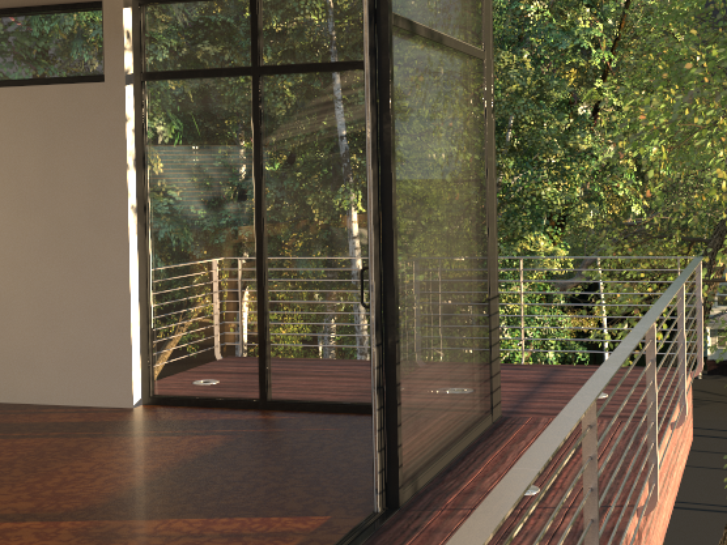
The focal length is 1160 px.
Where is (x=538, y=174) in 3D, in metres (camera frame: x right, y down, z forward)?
(3.02, -1.69, 19.76)

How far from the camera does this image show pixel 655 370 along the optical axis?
4.63 metres

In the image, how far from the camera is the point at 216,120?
6.91m

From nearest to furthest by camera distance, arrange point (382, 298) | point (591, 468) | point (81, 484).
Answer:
point (591, 468) → point (382, 298) → point (81, 484)

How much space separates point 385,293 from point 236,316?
2.42 meters

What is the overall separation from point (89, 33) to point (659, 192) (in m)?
3.96

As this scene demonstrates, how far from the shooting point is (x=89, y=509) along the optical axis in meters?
4.97

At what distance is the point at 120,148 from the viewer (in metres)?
7.02

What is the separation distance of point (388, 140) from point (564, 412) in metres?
2.06

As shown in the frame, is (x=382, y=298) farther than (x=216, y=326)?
No

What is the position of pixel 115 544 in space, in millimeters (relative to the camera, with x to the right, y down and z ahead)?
(-928, 1016, 4473)

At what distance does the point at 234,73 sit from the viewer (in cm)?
684

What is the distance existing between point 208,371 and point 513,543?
3.17 meters

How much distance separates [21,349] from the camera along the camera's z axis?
7.37 m

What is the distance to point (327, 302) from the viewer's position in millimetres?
6768

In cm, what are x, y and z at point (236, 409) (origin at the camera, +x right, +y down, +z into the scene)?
(-75, 81, 699)

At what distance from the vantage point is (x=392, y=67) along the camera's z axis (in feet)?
15.3

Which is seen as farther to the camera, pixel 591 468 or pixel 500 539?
pixel 500 539

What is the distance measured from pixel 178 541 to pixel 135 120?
3.33 metres

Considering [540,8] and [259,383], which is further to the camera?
[540,8]

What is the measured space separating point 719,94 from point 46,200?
4191mm

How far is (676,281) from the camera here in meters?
6.12

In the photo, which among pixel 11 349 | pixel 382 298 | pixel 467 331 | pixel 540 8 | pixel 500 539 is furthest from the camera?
pixel 540 8
